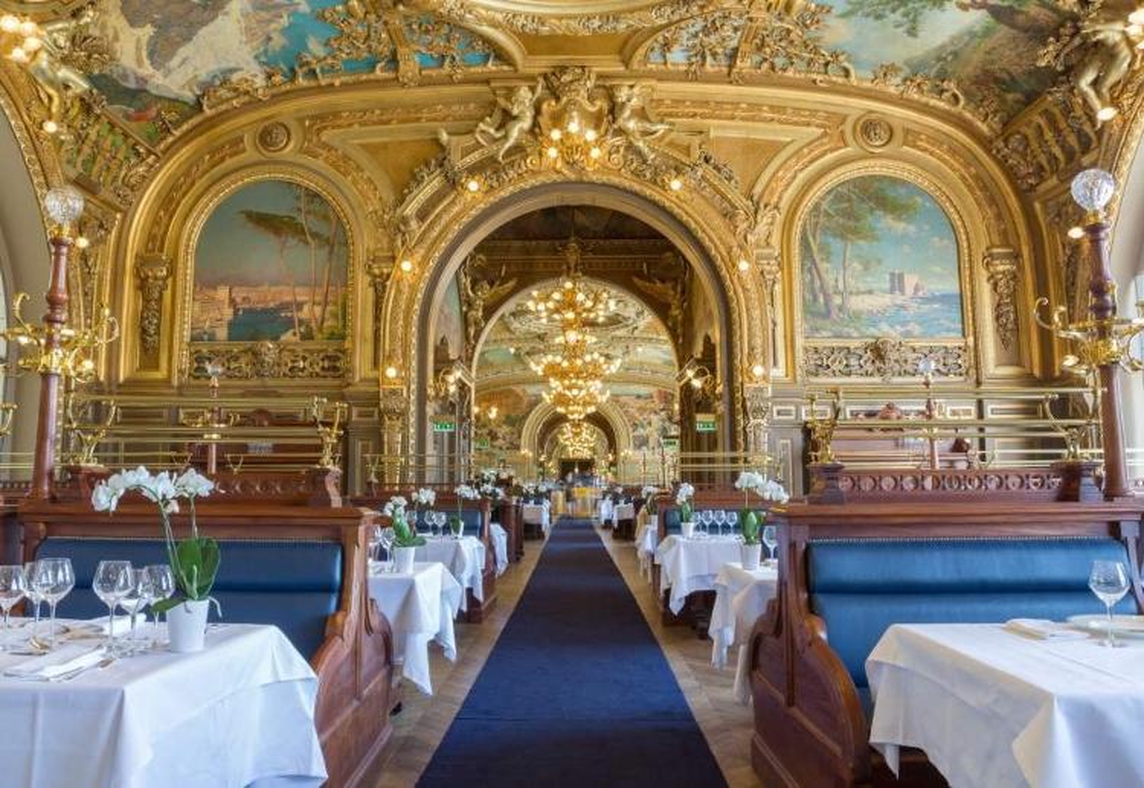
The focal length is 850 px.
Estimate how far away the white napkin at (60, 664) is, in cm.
228.7
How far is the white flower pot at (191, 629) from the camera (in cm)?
255.3
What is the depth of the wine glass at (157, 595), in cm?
260.2
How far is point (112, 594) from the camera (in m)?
2.555
